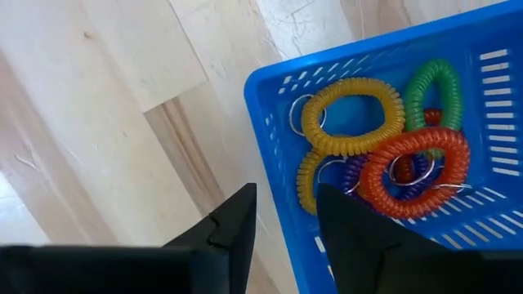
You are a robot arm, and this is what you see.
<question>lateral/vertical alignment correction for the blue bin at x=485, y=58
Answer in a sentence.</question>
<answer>The gripper is lined up with the blue bin once it moves 118 millimetres to the right and 51 millimetres up.</answer>
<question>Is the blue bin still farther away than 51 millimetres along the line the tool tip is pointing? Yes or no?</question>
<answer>yes</answer>
